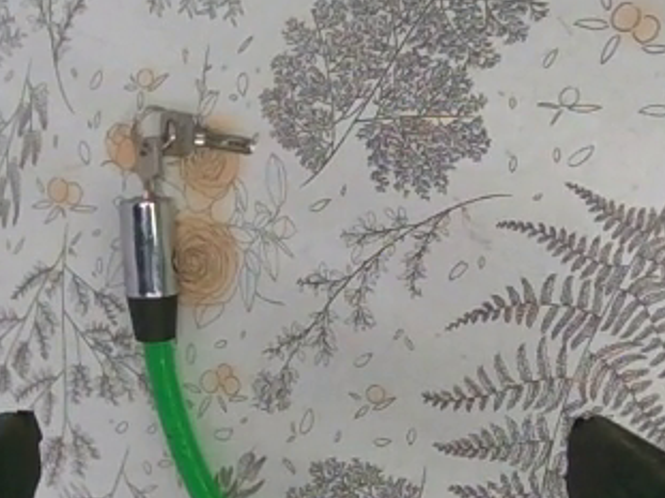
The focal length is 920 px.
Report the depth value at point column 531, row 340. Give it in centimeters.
The depth is 33.8 centimeters.
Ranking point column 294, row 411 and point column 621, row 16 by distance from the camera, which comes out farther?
Point column 294, row 411, it's more distant.
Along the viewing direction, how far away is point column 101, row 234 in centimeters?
It's roughly 39.6 centimeters from the lens.
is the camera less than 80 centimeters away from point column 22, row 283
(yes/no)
yes
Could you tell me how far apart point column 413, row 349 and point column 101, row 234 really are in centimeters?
roughly 14.5 centimeters
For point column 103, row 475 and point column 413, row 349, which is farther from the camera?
That's point column 103, row 475.
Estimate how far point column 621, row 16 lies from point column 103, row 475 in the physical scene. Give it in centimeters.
Just about 28.4 centimeters.
